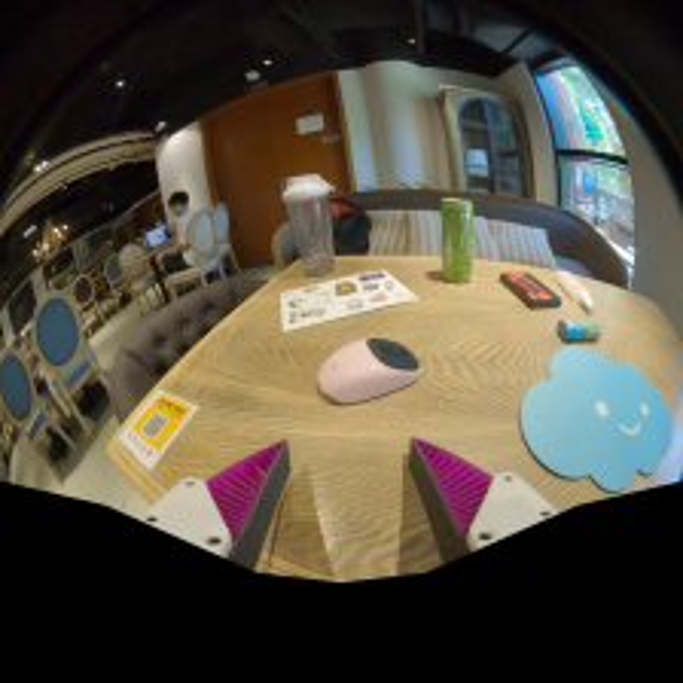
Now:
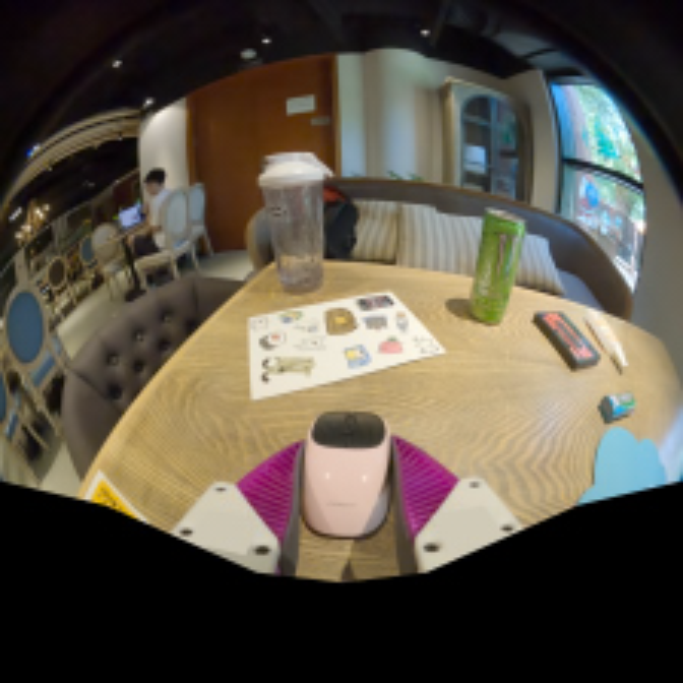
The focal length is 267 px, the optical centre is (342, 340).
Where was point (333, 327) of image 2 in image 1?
[340, 292]
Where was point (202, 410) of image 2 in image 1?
[248, 341]
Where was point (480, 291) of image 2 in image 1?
[446, 258]
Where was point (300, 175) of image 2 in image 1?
[311, 191]
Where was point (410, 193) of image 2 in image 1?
[415, 201]
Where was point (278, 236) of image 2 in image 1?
[299, 236]
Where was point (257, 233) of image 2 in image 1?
[282, 244]
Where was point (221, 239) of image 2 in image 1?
[246, 257]
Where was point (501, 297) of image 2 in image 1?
[463, 261]
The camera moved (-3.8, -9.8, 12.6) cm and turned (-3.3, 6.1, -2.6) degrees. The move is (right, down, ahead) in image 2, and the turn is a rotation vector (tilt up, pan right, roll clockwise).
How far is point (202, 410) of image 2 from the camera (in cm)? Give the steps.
In image 1: (248, 341)
Lens distortion: too large to triangulate
Depth ≈ 23.6 cm
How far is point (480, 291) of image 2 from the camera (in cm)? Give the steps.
In image 1: (446, 258)
Lens distortion: too large to triangulate
Depth ≈ 31.7 cm
